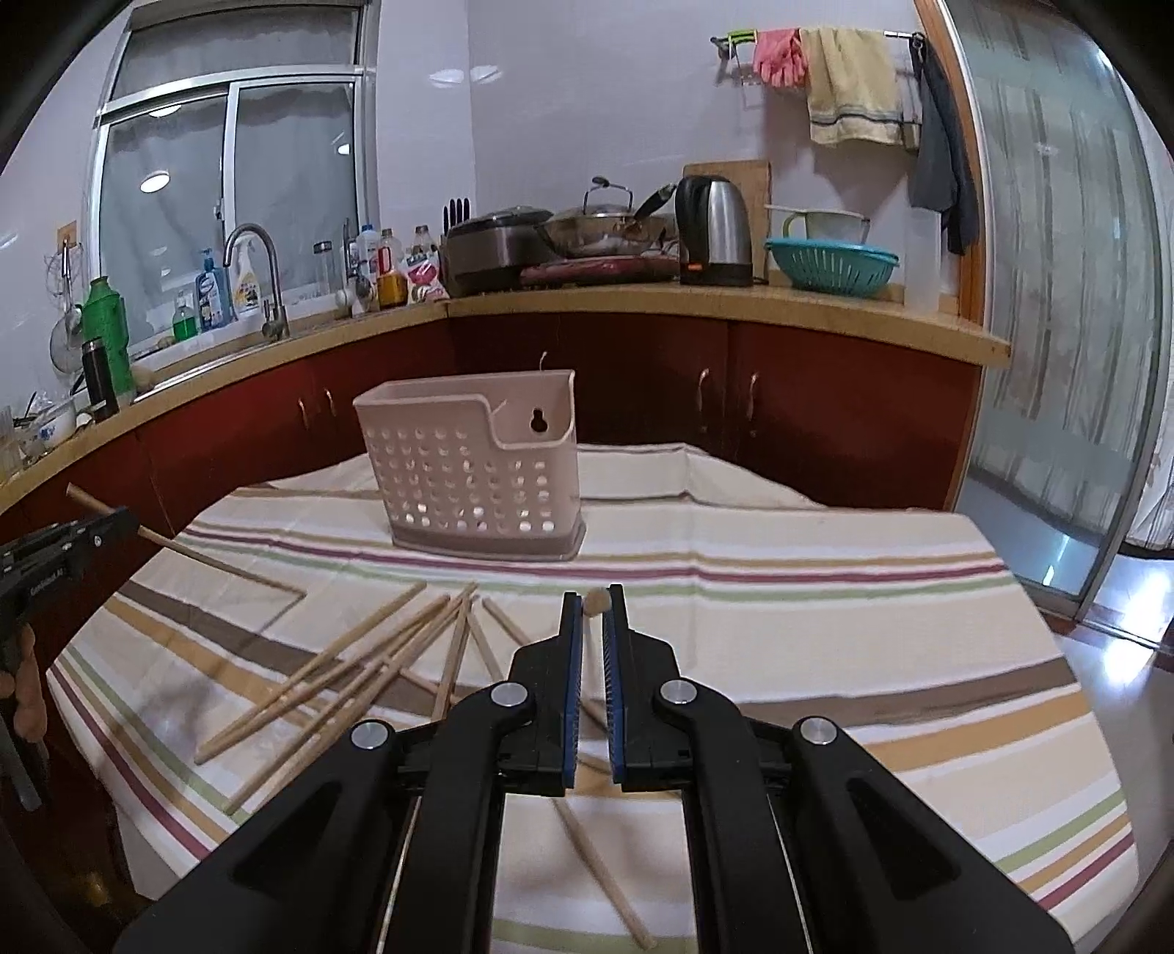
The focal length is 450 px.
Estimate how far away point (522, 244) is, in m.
1.053
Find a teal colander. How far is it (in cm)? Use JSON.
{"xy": [813, 263], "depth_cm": 71.7}
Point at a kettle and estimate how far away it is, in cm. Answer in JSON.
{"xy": [711, 207], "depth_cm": 67.5}
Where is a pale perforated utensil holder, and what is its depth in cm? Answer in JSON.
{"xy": [475, 459], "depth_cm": 33.6}
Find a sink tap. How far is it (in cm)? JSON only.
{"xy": [275, 329], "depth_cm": 99.5}
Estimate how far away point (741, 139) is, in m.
0.869
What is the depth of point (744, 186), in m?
0.913
